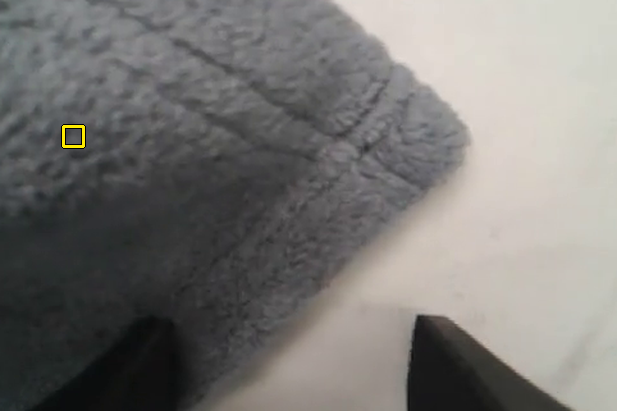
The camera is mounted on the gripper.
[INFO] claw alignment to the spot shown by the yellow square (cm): left: 3.3, then up: 5.1
